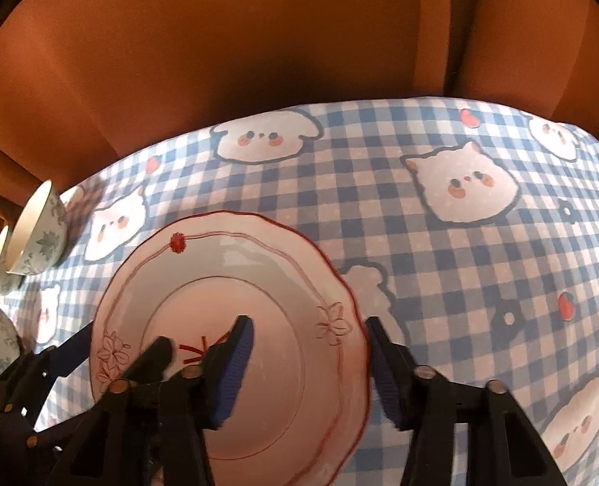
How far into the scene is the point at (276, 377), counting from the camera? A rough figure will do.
~11 centimeters

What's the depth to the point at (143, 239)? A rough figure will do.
~19 centimeters

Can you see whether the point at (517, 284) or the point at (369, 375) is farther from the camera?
the point at (517, 284)

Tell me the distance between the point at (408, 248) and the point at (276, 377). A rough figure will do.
~11 centimeters

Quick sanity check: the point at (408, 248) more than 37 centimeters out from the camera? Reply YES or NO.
NO

